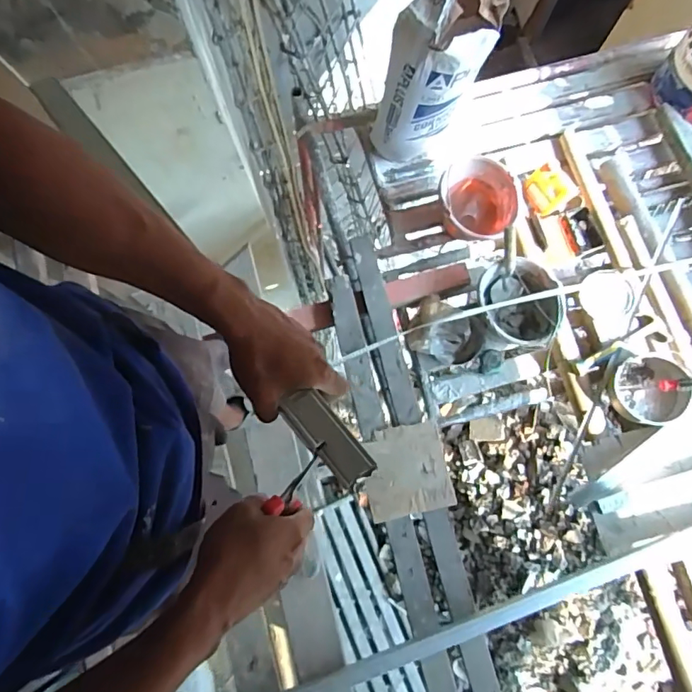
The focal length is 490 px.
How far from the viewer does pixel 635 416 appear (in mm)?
1346

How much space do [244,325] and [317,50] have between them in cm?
173.8

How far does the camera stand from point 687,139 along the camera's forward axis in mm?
1605

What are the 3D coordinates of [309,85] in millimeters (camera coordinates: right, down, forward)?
(-129, -919, 1736)

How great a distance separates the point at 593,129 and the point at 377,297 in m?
0.98

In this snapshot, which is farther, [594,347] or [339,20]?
[339,20]

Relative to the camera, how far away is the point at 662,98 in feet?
5.39

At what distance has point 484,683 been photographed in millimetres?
1201

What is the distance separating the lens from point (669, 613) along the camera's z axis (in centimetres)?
126.0

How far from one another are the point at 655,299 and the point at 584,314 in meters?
0.20

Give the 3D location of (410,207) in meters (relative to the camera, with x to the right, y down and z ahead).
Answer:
(0.210, -0.449, 1.595)

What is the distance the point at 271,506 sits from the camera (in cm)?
41.9

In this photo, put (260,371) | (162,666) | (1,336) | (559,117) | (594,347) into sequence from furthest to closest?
(559,117)
(594,347)
(260,371)
(162,666)
(1,336)

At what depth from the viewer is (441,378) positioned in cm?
146.9

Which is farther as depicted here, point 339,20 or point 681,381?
point 339,20

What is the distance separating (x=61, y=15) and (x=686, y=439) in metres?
1.72

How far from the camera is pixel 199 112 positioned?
1.19 m

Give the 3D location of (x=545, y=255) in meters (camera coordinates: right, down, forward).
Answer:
(0.617, -0.279, 1.521)

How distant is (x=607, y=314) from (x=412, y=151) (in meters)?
0.80

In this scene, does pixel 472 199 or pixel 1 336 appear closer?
pixel 1 336

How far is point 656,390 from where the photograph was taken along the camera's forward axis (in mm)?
1384

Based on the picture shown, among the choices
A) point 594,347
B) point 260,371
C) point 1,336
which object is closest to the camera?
point 1,336

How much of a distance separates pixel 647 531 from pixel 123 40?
1.66 metres
